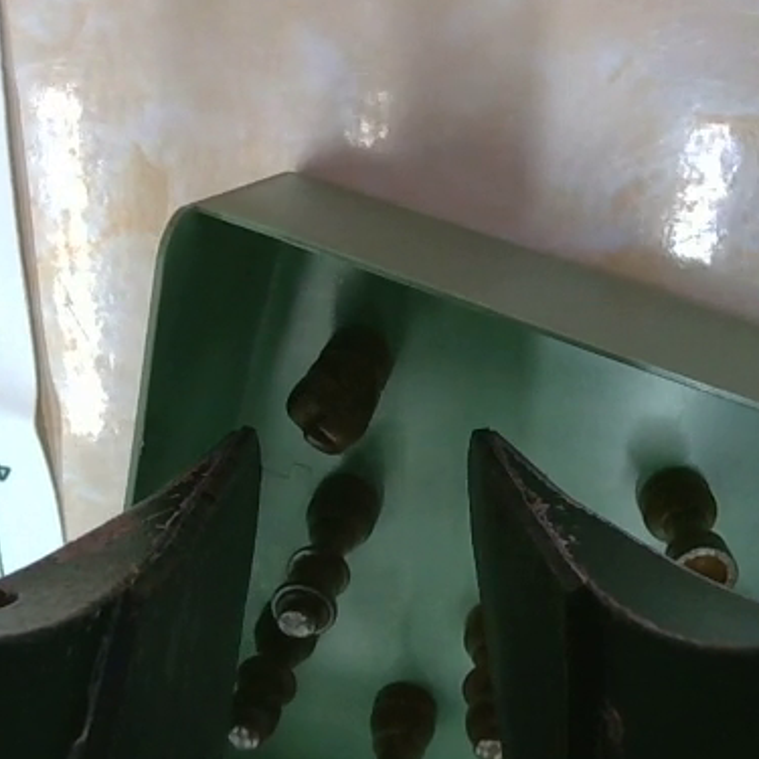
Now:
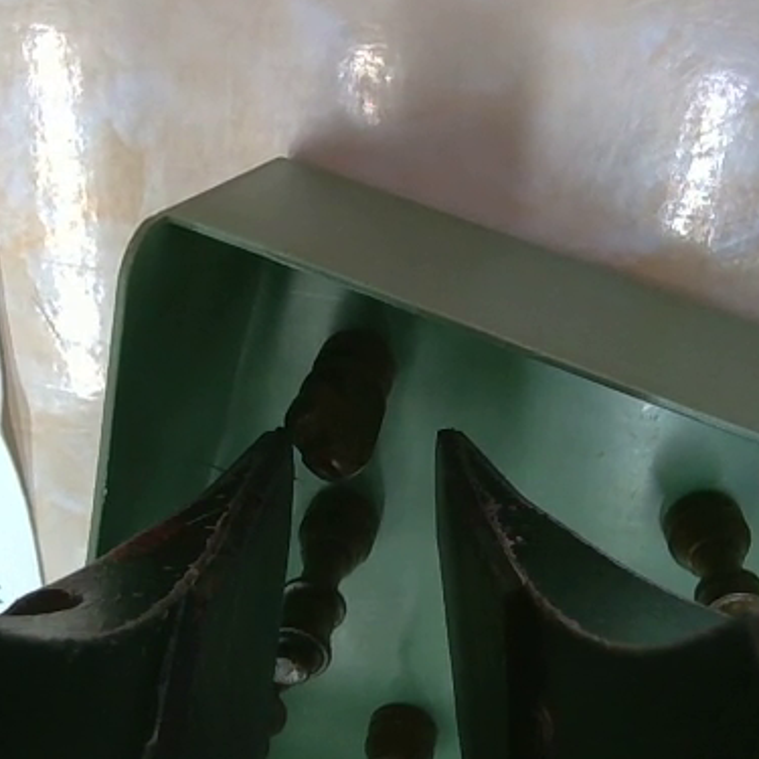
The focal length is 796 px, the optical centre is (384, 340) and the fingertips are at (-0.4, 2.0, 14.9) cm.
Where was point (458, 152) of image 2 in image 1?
[444, 166]
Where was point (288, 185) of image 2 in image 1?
[298, 191]
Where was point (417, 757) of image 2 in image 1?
[420, 731]
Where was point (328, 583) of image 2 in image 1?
[335, 552]
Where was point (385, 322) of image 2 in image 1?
[381, 319]
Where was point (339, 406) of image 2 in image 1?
[336, 393]
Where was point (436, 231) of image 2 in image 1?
[424, 231]
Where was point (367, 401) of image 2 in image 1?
[362, 389]
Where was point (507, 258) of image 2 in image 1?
[494, 252]
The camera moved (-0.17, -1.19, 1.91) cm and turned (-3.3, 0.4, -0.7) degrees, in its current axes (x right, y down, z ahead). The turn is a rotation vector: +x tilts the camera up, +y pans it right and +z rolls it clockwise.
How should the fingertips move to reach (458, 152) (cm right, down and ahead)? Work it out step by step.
In image 1: (444, 166)
Lens distortion: small
With the camera's turn undone = (444, 166) rotated by (3.3, -0.4, 0.7) degrees = (442, 118)
Shift in y = 118 - 152 = -34 px
Pixels from centre = 118 - 340 = -222 px
Depth = (focal length * move down - pixels from centre * move ahead) / shift = (796 * (-1.19) - (-222) * 1.91) / (-34) = (-947.24 - (-424.02)) / (-34) = -523.22 / (-34) = 15.4 cm
Right of the camera = (x - centre x) * depth / focal length = (458 - 384) * 15.4 / 796 = 1.4 cm
Down from the camera = (y - centre y) * depth / focal length = (152 - 340) * 15.4 / 796 = -3.6 cm
Offset = (right, down, depth) - fingertips = (1.4, -3.6, 15.4) - (-0.4, 2.0, 14.9) = (1.8, -5.6, 0.5) cm
Is that point where the fingertips would close? no
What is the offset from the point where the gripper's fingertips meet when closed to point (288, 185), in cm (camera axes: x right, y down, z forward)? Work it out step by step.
In image 1: (298, 191)
Lens distortion: small
With the camera's turn undone = (298, 191) rotated by (3.3, -0.4, 0.7) degrees = (293, 142)
Shift in y = 142 - 185 = -43 px
Pixels from centre = 142 - 340 = -198 px
Depth = (focal length * move down - pixels from centre * move ahead) / shift = (796 * (-1.19) - (-198) * 1.91) / (-43) = (-947.24 - (-378.18)) / (-43) = -569.06 / (-43) = 13.2 cm
Right of the camera = (x - centre x) * depth / focal length = (288 - 384) * 13.2 / 796 = -1.6 cm
Down from the camera = (y - centre y) * depth / focal length = (185 - 340) * 13.2 / 796 = -2.6 cm
Offset = (right, down, depth) - fingertips = (-1.6, -2.6, 13.2) - (-0.4, 2.0, 14.9) = (-1.2, -4.6, -1.7) cm
Is that point where the fingertips would close? no
